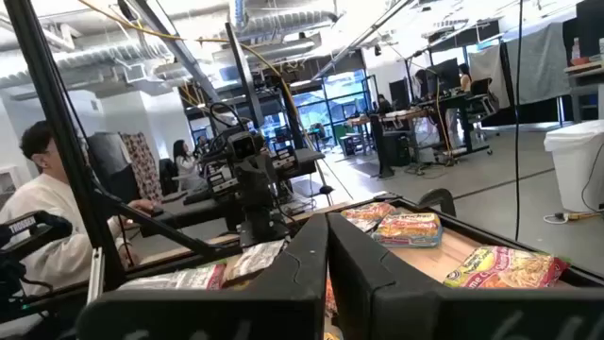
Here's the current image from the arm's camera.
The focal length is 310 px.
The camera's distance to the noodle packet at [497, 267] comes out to 38.6cm.
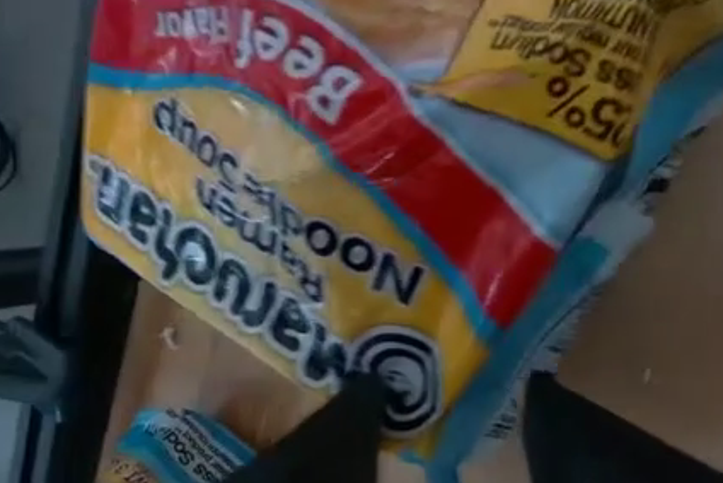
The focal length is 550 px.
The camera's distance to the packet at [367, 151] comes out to 8.3cm.
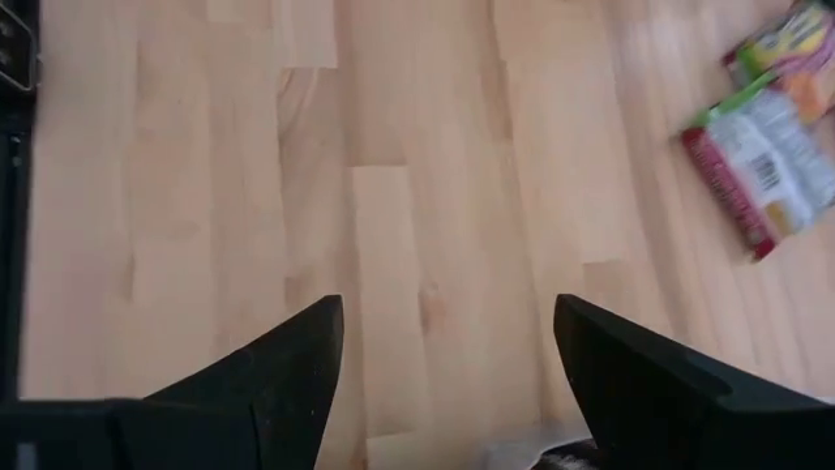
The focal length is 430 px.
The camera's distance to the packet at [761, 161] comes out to 36.0cm.
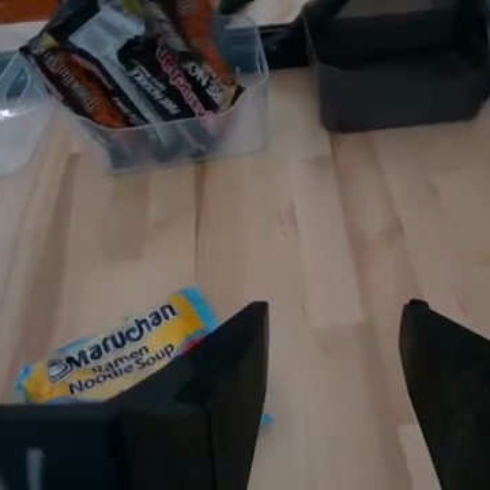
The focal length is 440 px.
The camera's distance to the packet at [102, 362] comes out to 28.9cm.
